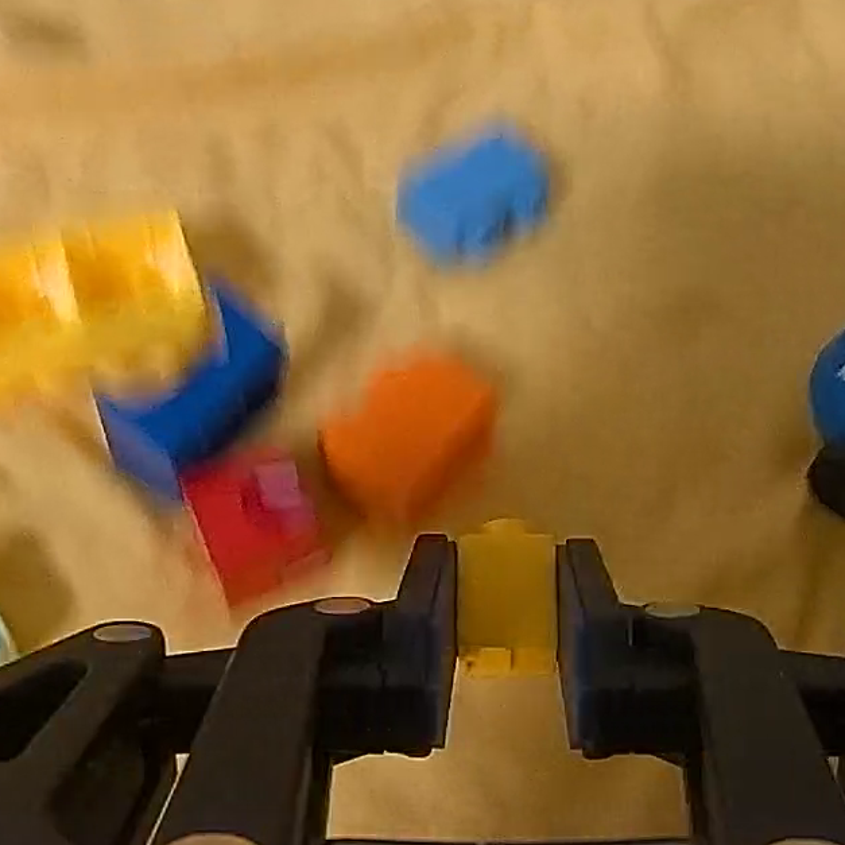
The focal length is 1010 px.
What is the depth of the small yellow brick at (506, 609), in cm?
14.2
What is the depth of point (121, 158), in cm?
21.2
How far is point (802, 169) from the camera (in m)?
0.255
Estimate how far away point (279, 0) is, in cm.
26.2
